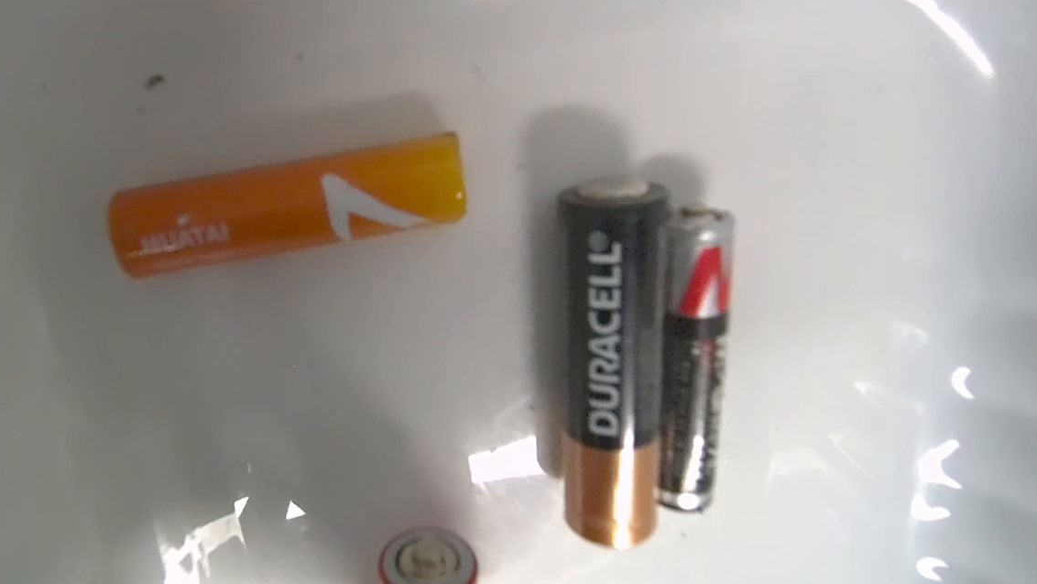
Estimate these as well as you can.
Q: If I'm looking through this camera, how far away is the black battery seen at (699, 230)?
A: about 8.0 centimetres
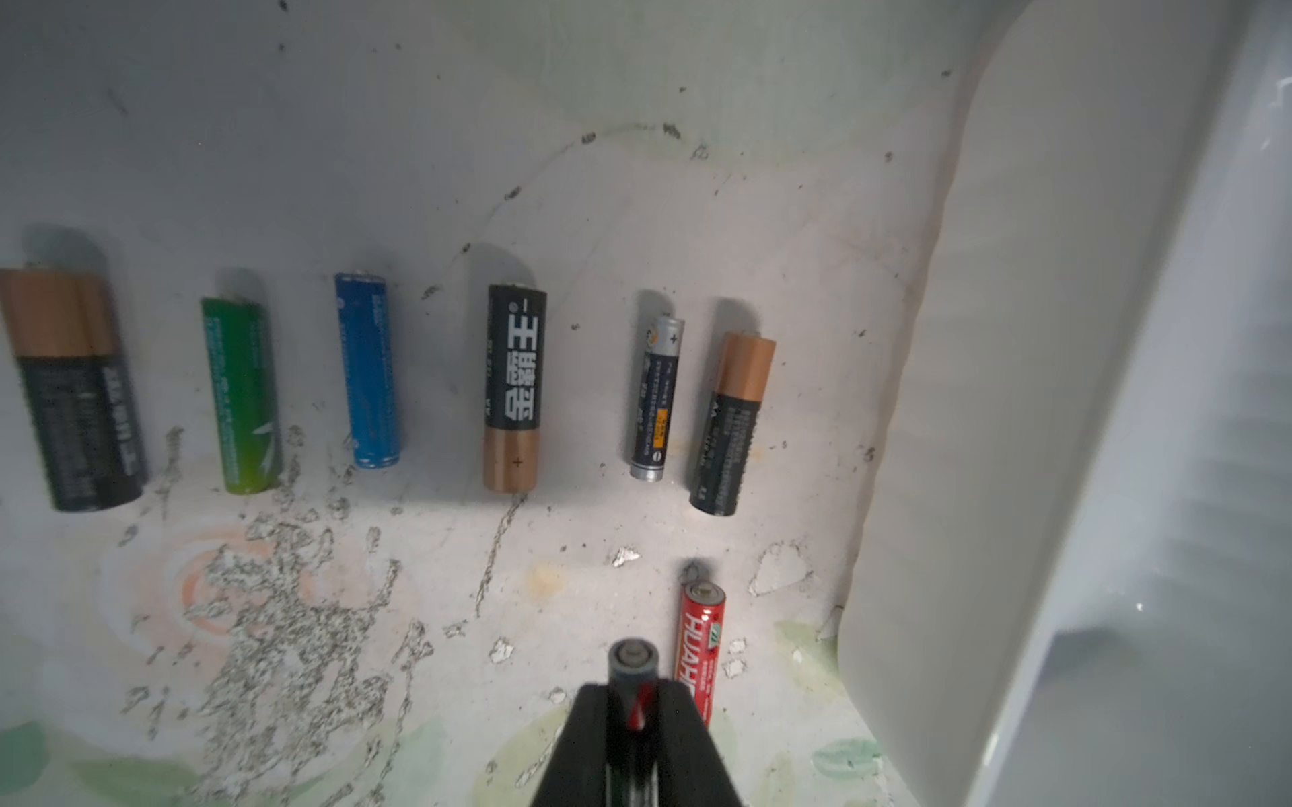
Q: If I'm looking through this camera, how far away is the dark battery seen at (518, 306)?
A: about 10.8 centimetres
